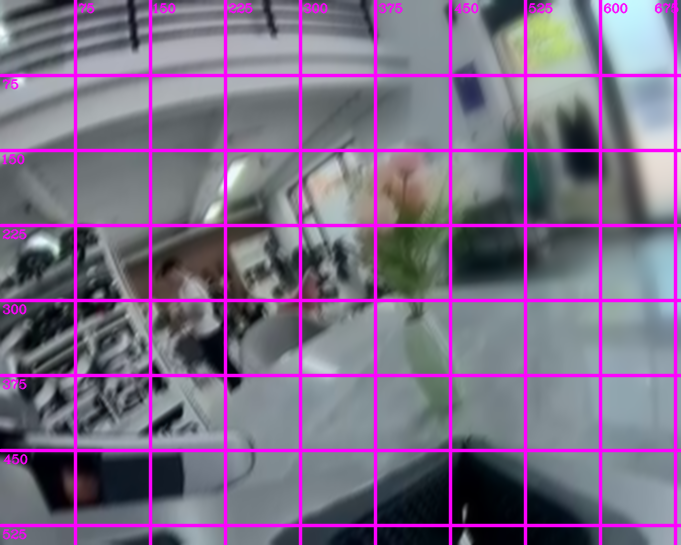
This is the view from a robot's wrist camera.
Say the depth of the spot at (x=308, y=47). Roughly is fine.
That's 282cm.

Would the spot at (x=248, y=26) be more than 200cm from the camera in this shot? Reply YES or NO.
YES

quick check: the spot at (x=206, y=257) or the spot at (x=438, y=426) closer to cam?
That would be the spot at (x=438, y=426).

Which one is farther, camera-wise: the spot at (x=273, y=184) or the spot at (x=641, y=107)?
The spot at (x=273, y=184), it's more distant.

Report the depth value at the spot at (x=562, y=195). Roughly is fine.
It's roughly 244cm from the lens.

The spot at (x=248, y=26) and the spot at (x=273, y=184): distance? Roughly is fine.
Roughly 326cm.

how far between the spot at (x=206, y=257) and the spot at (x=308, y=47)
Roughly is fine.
Approximately 397cm.

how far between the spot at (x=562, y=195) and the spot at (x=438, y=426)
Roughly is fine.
Roughly 295cm.

